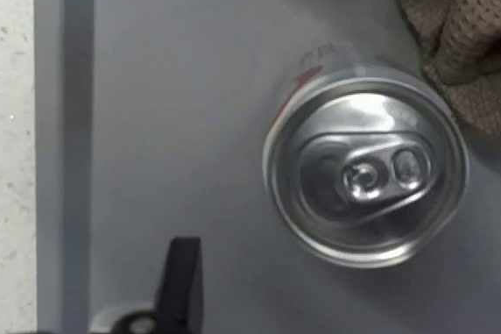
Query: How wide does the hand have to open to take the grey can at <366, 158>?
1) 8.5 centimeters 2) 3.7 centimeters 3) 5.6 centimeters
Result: 3)
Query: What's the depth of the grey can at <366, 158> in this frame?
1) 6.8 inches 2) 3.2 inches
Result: 1)
